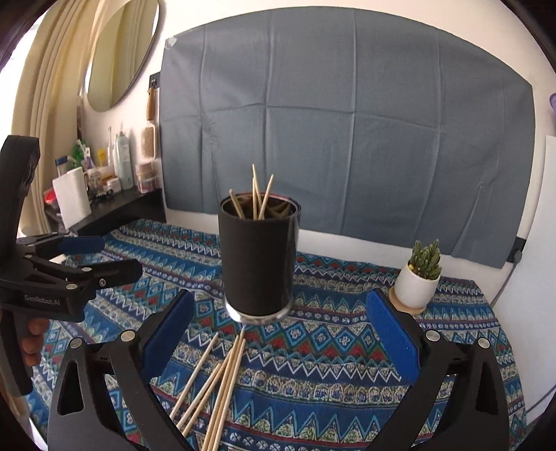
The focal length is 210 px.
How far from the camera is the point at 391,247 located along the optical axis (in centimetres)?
50.6

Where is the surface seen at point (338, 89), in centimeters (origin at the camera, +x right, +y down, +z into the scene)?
(13.8, -32.0, 39.1)

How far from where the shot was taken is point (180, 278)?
1.222 ft

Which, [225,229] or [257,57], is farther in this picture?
[257,57]

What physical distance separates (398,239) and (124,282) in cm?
56.3

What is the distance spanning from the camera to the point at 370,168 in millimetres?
444

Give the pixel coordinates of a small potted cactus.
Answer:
(419, 272)

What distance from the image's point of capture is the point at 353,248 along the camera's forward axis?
0.541 meters

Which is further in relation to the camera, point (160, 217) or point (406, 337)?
point (160, 217)

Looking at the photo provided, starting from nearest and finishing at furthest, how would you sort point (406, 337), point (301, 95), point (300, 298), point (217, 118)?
point (406, 337) < point (300, 298) < point (301, 95) < point (217, 118)

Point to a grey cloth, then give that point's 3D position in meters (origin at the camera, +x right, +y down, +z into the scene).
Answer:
(348,132), at (0.160, -0.223, 0.427)

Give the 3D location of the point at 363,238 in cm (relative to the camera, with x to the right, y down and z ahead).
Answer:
(22.3, 1.9, 52.2)

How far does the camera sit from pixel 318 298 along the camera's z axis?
0.350m

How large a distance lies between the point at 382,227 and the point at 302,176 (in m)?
0.240

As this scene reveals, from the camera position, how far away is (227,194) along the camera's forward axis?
1.946ft

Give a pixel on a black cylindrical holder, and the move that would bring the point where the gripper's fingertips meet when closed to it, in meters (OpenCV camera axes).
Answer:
[259,258], offset (-0.022, -0.004, 0.122)

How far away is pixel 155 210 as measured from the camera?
0.663m

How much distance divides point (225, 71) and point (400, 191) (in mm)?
543

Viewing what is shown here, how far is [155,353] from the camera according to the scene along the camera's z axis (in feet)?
0.201

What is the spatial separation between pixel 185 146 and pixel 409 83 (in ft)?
2.084
